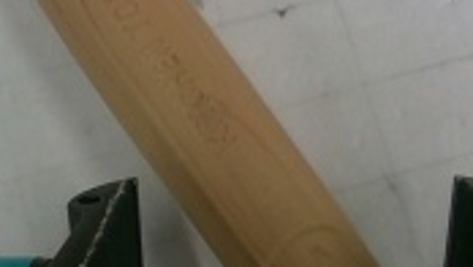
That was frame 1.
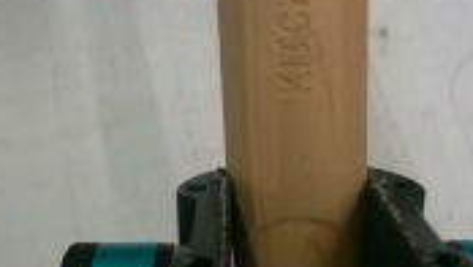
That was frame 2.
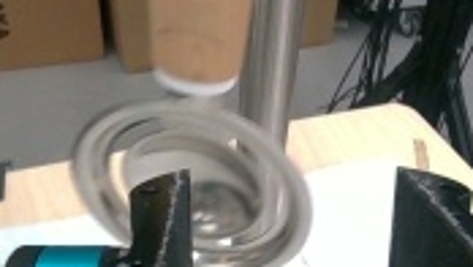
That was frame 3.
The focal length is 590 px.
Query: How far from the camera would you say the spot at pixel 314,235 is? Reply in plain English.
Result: That's 47.1 cm.
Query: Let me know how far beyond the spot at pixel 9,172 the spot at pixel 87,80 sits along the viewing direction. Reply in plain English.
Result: Just about 132.1 cm.
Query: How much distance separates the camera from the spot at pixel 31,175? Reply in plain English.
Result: It's 54.1 cm away.
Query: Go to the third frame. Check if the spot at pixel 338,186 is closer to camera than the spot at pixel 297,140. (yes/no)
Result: yes
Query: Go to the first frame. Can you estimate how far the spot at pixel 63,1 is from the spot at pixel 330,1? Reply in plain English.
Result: They're about 5.3 cm apart.
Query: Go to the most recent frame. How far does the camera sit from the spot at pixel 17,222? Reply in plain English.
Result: Around 49.0 cm.
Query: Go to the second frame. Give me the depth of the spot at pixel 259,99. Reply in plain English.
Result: Roughly 9.5 cm from the viewpoint.
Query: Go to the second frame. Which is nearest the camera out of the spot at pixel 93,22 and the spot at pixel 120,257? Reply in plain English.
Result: The spot at pixel 120,257 is closest.
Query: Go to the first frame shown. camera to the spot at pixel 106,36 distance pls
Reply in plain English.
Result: Its depth is about 10.4 cm.
